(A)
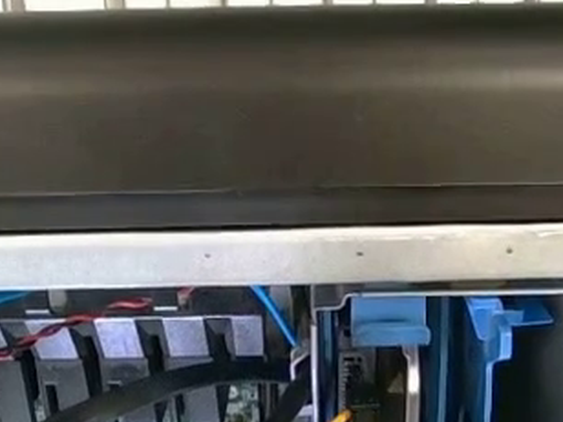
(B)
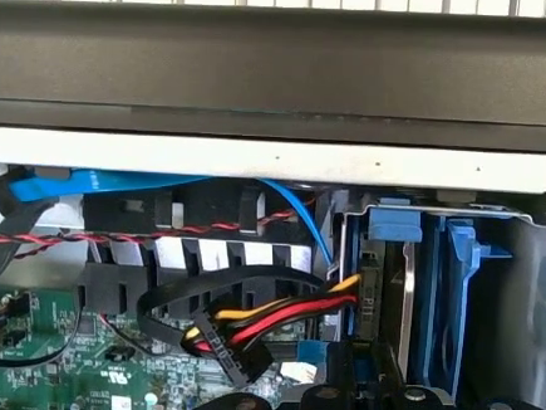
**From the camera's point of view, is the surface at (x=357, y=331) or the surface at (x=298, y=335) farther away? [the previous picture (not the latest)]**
the surface at (x=298, y=335)

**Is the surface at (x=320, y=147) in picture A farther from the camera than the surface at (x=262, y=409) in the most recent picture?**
yes

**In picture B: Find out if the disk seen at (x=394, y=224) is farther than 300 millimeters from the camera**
no

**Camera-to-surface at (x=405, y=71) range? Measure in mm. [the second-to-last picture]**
126 millimeters

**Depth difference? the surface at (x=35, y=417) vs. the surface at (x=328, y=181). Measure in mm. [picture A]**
105 millimeters

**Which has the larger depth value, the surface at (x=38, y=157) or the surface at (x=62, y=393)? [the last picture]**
the surface at (x=62, y=393)

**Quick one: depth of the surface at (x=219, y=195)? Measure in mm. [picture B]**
218 millimeters

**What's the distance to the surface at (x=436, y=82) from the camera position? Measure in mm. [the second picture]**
131 millimeters

